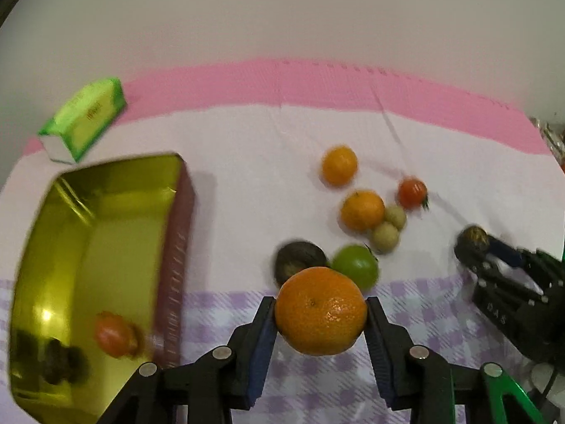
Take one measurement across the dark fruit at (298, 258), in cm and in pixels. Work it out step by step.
True size ≈ 3.7 cm
Edges: (273, 269), (321, 249)
Size in pixels = sqrt((321 - 273)^2 + (269 - 249)^2) = 52 px
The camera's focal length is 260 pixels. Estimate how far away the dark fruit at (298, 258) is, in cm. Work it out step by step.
Depth = focal length * true size / size in pixels = 260 * 3.7 / 52 = 18.5 cm
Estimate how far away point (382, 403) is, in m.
0.158
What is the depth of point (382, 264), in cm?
21.6
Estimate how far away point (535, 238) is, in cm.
26.4
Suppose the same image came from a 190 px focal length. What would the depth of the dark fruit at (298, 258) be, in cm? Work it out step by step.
Depth = focal length * true size / size in pixels = 190 * 3.7 / 52 = 13.5 cm
